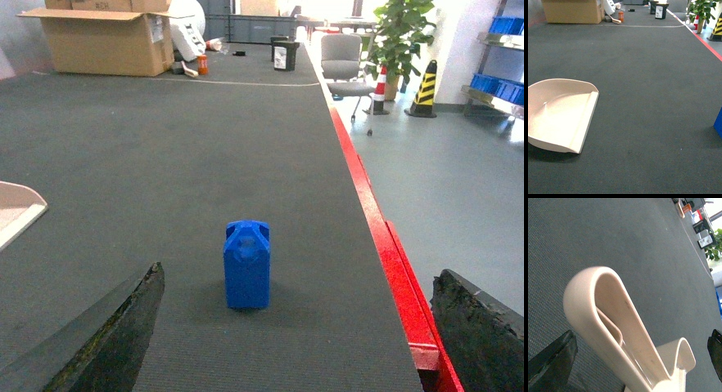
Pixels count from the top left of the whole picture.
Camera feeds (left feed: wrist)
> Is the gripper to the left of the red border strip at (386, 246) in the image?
Yes.
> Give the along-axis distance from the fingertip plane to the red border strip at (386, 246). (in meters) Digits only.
0.287
